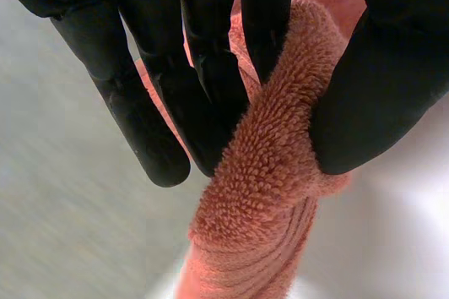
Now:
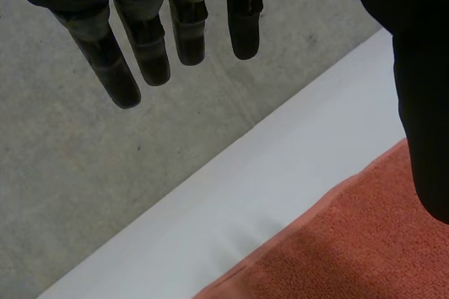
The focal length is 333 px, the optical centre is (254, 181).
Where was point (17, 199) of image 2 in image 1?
out of view
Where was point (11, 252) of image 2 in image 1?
out of view
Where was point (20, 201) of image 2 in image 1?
out of view
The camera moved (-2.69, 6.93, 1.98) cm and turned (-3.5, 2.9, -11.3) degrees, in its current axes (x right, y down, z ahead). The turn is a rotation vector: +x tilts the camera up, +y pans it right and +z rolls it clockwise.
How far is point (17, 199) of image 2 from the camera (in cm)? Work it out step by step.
Match in image 1: out of view, so can't triangulate
Depth by eye: about 54.3 cm
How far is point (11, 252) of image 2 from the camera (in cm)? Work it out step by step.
Match in image 1: out of view, so can't triangulate
Depth by eye: about 55.2 cm
